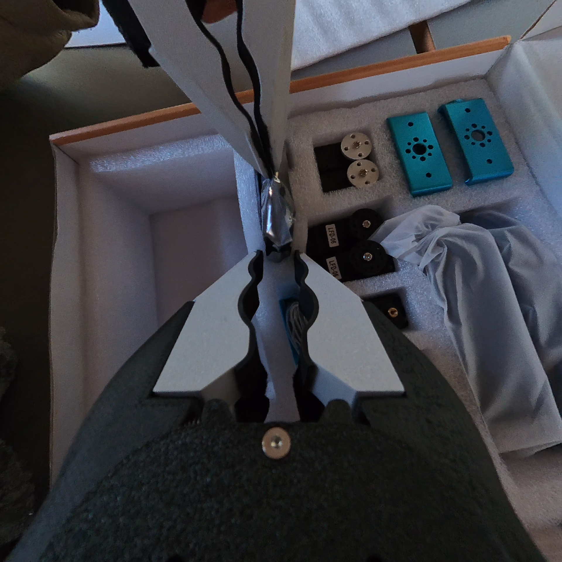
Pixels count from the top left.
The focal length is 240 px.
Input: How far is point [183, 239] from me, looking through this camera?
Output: 21.2 centimeters from the camera.
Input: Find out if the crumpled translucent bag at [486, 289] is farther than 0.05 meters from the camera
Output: Yes
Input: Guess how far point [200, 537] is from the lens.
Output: Approximately 3.8 centimeters.
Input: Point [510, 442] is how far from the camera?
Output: 11.2 centimeters from the camera.
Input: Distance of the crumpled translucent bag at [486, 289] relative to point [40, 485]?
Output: Just about 33.5 centimeters.
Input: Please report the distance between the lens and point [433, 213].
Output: 13.4 centimeters from the camera.
